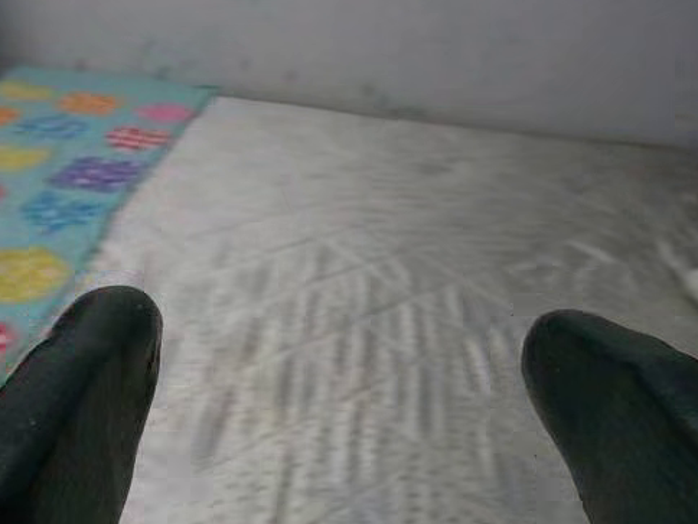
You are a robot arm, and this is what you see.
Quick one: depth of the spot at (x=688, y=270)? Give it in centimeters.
That's 98.3 centimeters.

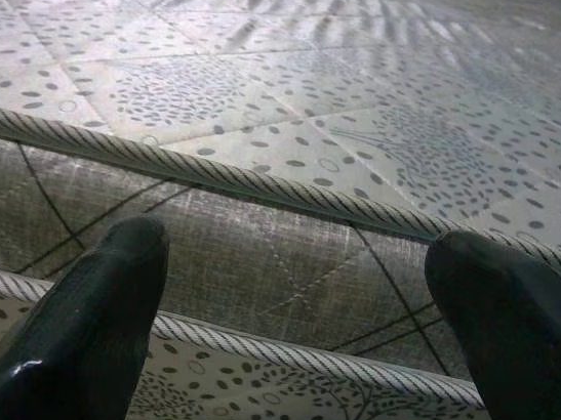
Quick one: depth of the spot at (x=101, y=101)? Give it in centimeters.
That's 21.5 centimeters.

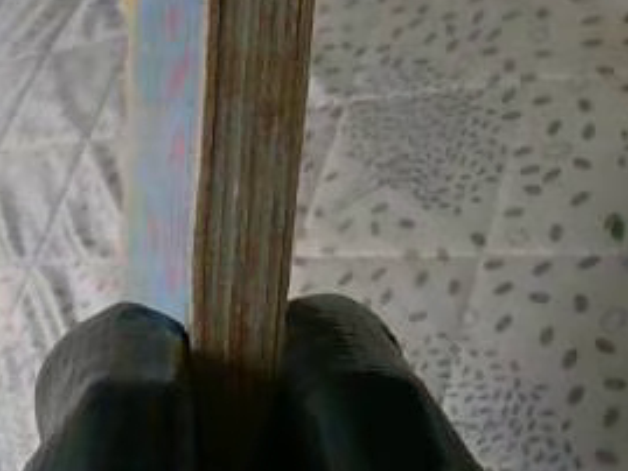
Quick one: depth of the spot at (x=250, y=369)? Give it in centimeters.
That's 8.0 centimeters.

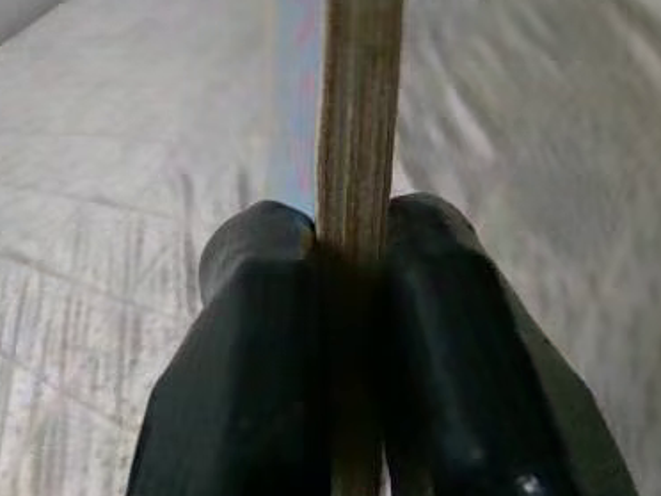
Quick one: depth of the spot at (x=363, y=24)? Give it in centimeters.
That's 7.3 centimeters.

